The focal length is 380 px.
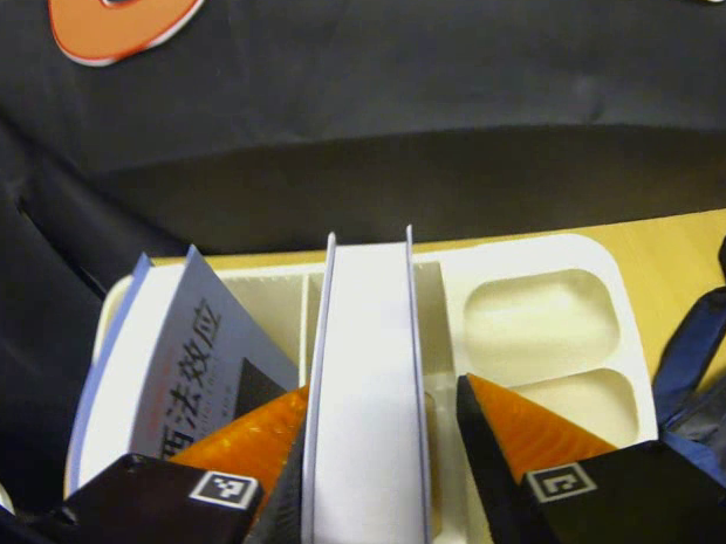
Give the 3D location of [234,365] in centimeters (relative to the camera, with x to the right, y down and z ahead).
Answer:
(-6.3, 5.4, 17.1)

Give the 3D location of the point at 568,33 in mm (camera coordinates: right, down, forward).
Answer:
(186, -242, 230)

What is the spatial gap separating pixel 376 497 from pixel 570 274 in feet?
0.533

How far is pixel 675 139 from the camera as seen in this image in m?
0.278

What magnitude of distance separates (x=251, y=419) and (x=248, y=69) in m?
0.336

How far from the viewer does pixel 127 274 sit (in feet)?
1.971

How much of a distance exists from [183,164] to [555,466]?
45.5 cm

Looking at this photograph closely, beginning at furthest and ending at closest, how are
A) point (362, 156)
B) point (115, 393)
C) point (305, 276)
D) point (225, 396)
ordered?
point (362, 156)
point (305, 276)
point (225, 396)
point (115, 393)

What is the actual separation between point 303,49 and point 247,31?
6.1 centimetres

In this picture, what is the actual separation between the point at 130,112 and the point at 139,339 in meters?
0.364

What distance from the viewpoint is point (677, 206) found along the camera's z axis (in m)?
0.371

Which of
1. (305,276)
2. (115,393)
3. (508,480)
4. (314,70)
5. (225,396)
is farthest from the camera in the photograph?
(314,70)

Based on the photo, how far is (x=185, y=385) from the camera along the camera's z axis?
5.04 inches

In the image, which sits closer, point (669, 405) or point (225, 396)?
point (225, 396)

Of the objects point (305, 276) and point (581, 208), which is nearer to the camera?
point (305, 276)

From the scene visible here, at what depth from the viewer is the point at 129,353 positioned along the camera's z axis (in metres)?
0.119

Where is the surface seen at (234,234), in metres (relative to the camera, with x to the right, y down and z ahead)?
(-0.178, -0.054, 0.488)

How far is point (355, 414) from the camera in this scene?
12.0cm

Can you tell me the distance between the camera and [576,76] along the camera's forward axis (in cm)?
26.0

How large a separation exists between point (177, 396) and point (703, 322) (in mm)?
460

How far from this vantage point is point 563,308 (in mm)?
187

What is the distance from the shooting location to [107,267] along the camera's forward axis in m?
0.583

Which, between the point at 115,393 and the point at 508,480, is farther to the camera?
the point at 115,393
